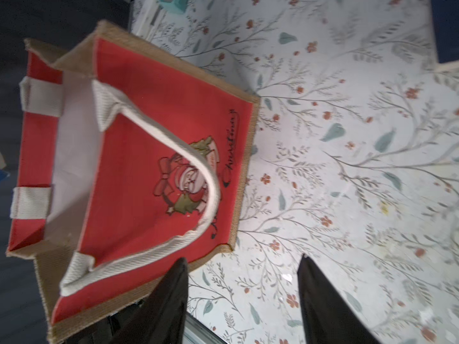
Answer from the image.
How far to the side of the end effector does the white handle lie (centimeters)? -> 10.5 cm left.
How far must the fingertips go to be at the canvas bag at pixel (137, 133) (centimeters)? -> The fingertips are 16.0 cm from the canvas bag.
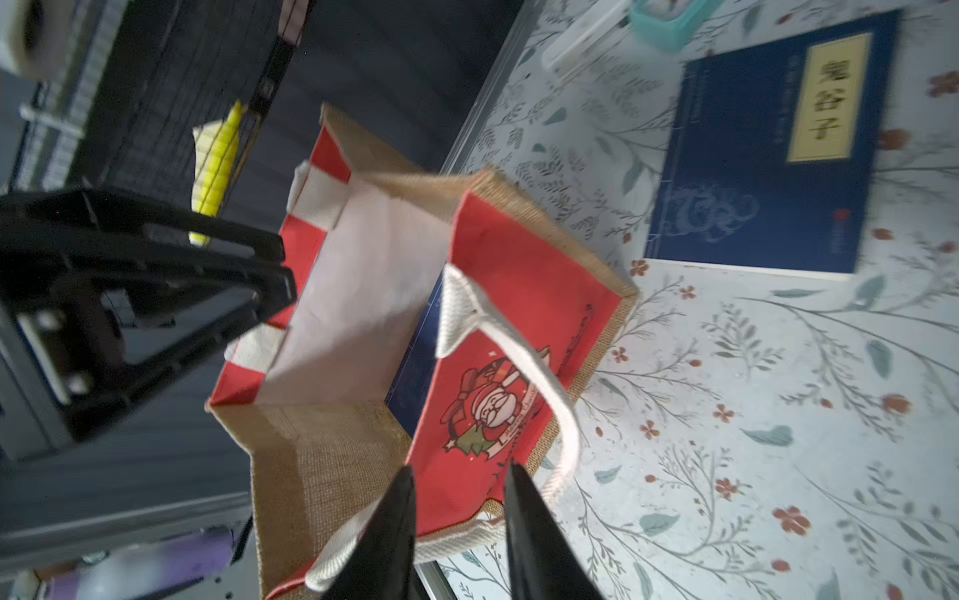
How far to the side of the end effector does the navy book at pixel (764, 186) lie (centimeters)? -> 23.7 cm right.
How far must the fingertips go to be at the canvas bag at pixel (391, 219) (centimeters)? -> The fingertips are 22.7 cm from the canvas bag.
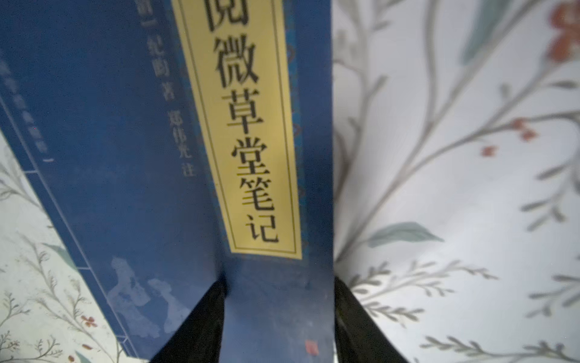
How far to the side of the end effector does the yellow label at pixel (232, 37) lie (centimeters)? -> 1.5 cm left.
